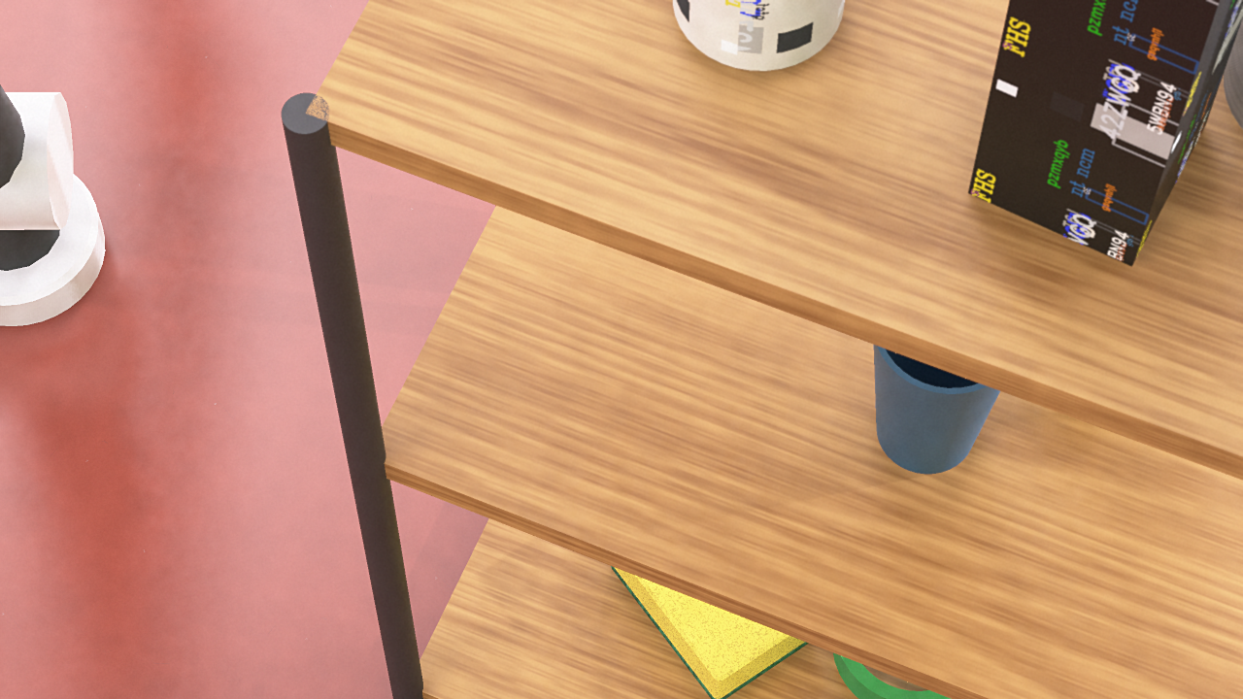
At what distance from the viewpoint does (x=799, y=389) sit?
1.39m

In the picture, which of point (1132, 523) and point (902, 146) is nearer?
point (902, 146)

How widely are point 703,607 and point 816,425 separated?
0.27 m

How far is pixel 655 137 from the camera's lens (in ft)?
3.59

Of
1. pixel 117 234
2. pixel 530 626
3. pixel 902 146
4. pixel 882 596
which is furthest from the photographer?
pixel 117 234

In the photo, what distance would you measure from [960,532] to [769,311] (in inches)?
5.92

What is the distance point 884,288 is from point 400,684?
2.086 ft

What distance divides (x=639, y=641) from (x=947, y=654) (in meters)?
0.36

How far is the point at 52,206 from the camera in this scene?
1676 mm

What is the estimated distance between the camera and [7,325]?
1769mm

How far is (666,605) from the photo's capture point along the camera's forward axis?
1627 mm

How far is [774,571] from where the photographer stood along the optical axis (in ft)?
4.41

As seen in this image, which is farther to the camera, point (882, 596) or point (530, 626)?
point (530, 626)

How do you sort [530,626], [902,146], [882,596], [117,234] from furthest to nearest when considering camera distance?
[117,234]
[530,626]
[882,596]
[902,146]

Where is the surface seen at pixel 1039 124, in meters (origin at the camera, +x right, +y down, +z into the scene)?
(0.152, -0.082, 1.021)

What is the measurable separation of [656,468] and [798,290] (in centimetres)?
32.0

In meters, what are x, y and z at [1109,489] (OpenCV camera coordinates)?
(0.237, 0.068, 1.364)

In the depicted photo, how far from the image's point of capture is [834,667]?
1650mm

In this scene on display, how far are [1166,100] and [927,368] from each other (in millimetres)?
413

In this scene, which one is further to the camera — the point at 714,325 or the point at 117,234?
the point at 117,234

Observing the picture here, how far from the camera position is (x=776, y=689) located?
64.69 inches

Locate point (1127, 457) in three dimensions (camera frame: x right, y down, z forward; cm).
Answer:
(24.7, 5.3, 137.2)

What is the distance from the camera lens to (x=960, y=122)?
3.602ft
